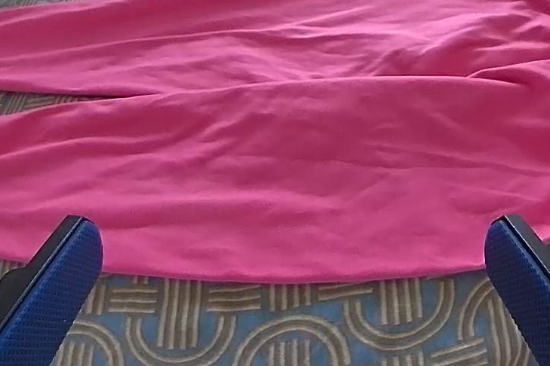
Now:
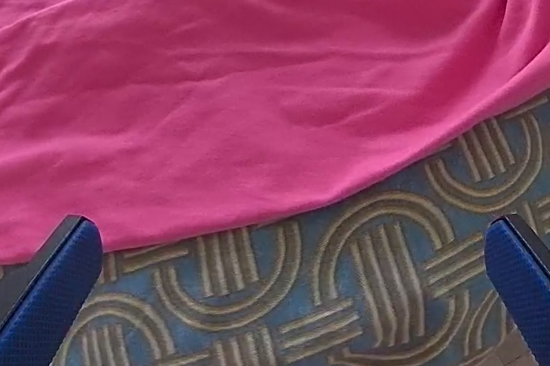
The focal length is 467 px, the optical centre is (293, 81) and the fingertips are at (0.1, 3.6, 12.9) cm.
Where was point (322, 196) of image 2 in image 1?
[473, 263]
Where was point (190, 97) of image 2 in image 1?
[383, 179]
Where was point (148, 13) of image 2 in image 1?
[354, 109]
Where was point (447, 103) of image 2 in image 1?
out of view
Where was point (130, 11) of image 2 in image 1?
[339, 104]
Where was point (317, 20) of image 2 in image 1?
[478, 138]
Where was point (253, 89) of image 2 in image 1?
[430, 182]
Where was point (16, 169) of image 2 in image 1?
[228, 208]
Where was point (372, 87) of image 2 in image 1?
[513, 192]
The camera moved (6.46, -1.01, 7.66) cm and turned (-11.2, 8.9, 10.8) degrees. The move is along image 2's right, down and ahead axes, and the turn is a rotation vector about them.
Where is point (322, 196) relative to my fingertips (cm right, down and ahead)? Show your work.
Same point in image 1: (473, 263)
Lens distortion: too large to triangulate
Depth ≈ 18.6 cm
Right of the camera = (x − centre x) × depth ÷ focal length = (322 − 293) × 18.6 ÷ 467 = 1.2 cm
Down from the camera = (y − centre y) × depth ÷ focal length = (196 − 81) × 18.6 ÷ 467 = 4.6 cm
From the fingertips = (right, down, depth) − fingertips = (1.2, 4.6, 18.6) − (0.1, 3.6, 12.9) = (1.1, 1.0, 5.7) cm
Would the fingertips close on that exact spot? no
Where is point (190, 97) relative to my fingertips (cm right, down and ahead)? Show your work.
Same point in image 1: (383, 179)
Lens distortion: small
With the camera's turn undone = (383, 179) rotated by (11.2, -8.9, -10.8) degrees = (316, 75)
Disparity in x = 316 − 190 = 126 px
Pixels from centre = 316 − 293 = 23 px
Depth = (focal length × move right − pixels from centre × move ahead) ÷ disparity = (467 × 6.46 − 23 × 7.66) ÷ 126 = (3016.82 − 176.18) ÷ 126 = 2840.64 ÷ 126 = 22.5 cm
Right of the camera = (x − centre x) × depth ÷ focal length = (190 − 293) × 22.5 ÷ 467 = -5.0 cm
Down from the camera = (y − centre y) × depth ÷ focal length = (97 − 81) × 22.5 ÷ 467 = 0.8 cm
From the fingertips = (right, down, depth) − fingertips = (-5.0, 0.8, 22.5) − (0.1, 3.6, 12.9) = (-5.1, -2.8, 9.6) cm
Would the fingertips close on that exact spot? no
